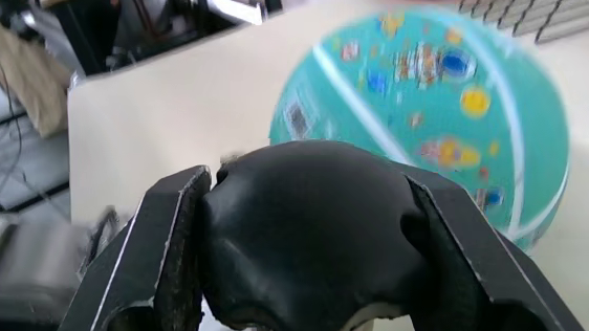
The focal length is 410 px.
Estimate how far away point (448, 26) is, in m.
0.195
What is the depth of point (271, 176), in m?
0.074
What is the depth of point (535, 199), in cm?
18.0
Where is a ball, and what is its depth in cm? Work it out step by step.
Position in the image: (424, 87)
Opposite edges: (307, 53), (567, 164)
Span in pixels = sqrt((567 - 307)^2 + (164 - 53)^2) = 283 px
True span ≈ 13.6 cm
Distance from the camera = focal length * true span / span in pixels = 410 * 13.6 / 283 = 19.7 cm
